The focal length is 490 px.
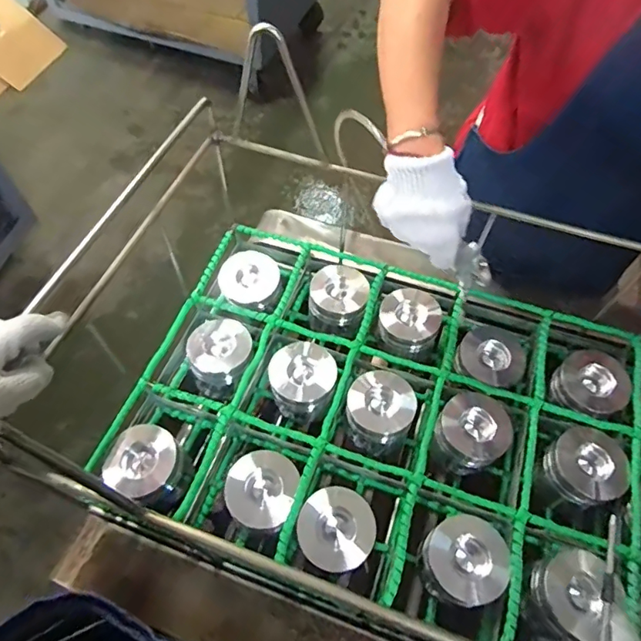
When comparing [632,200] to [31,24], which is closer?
[632,200]

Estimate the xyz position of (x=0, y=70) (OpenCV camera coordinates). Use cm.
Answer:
(-143.4, -112.0, 219.1)

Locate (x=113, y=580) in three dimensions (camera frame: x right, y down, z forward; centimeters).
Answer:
(-25.8, 32.4, 61.0)

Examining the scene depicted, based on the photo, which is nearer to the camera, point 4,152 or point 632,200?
point 632,200

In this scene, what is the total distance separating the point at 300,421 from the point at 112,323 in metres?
1.117

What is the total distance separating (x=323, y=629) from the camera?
0.575m

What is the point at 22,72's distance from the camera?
2.256m

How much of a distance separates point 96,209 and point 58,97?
64.5cm

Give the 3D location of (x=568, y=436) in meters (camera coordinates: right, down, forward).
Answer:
(0.334, 0.156, 0.657)

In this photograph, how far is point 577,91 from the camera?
568 mm

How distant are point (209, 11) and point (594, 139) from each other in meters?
2.058

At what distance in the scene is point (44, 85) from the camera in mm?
2236

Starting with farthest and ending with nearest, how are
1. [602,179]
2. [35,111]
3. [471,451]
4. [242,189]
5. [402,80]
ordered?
[35,111]
[242,189]
[471,451]
[602,179]
[402,80]

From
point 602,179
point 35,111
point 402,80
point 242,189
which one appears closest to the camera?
point 402,80

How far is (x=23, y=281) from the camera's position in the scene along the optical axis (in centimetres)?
183.7

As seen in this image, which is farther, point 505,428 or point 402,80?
point 505,428

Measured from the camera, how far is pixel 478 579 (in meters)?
0.572

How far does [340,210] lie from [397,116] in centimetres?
141.6

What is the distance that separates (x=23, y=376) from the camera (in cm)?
43.4

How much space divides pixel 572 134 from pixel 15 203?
152.0 centimetres

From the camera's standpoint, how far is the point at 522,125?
0.643m

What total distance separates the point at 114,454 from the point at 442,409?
445mm

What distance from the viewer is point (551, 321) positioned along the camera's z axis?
743mm
